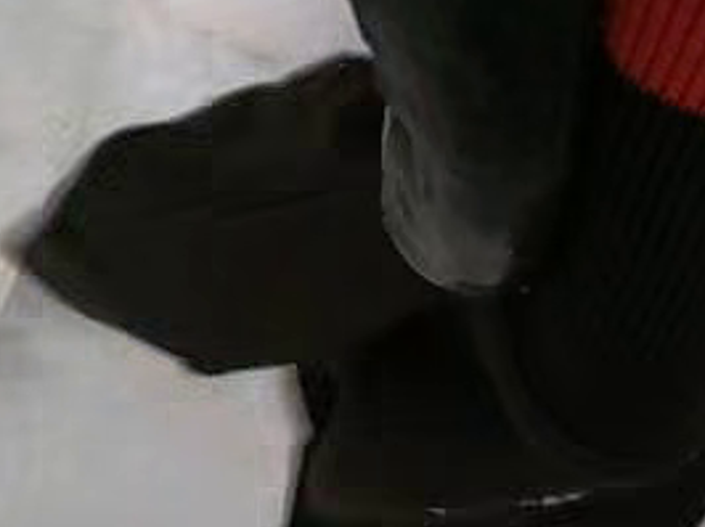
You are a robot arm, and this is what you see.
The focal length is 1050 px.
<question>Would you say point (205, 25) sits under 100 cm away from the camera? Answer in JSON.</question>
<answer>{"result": true}</answer>
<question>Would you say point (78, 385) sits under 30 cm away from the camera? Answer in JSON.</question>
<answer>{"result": false}</answer>
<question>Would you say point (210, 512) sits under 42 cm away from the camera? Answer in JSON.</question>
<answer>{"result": false}</answer>
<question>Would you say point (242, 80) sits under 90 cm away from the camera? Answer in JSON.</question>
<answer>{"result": true}</answer>
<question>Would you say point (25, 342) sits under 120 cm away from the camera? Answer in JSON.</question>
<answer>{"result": true}</answer>
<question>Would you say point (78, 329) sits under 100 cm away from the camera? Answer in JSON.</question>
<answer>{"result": true}</answer>
